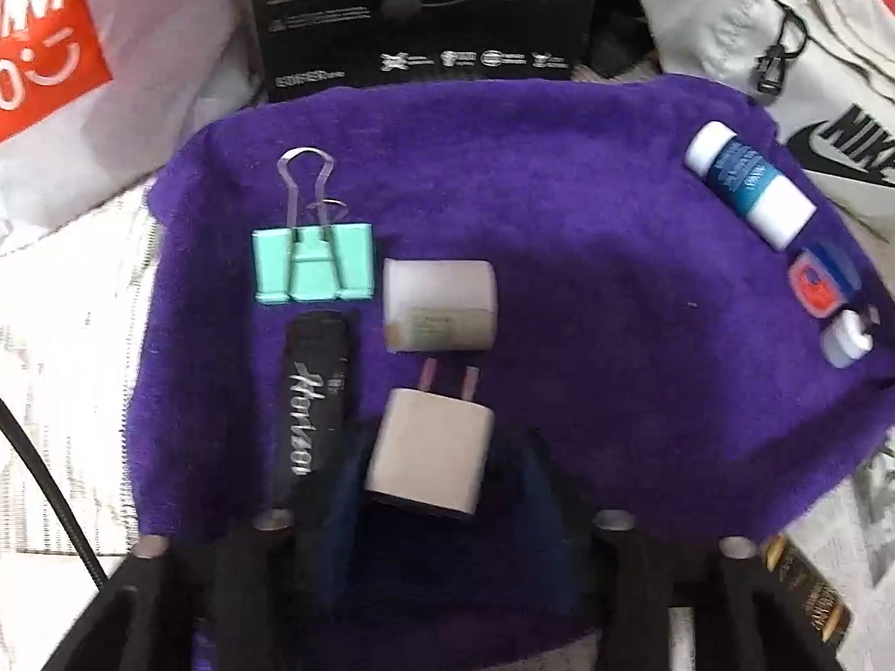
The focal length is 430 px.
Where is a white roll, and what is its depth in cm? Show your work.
Position in the image: (438, 303)
Edge pixels: (383, 306), (496, 306)
Apparent size = 496 − 383 = 113 px
Actual size ≈ 3.3 cm
Depth = focal length × actual size ÷ apparent size = 430 × 3.3 ÷ 113 = 12.6 cm
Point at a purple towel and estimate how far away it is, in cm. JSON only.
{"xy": [590, 292], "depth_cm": 15.9}
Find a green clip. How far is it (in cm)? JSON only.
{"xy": [312, 262], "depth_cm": 14.3}
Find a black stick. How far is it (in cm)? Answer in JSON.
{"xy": [310, 403], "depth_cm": 12.0}
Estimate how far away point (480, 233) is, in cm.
17.0
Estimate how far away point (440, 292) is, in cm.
12.3
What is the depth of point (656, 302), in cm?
15.9
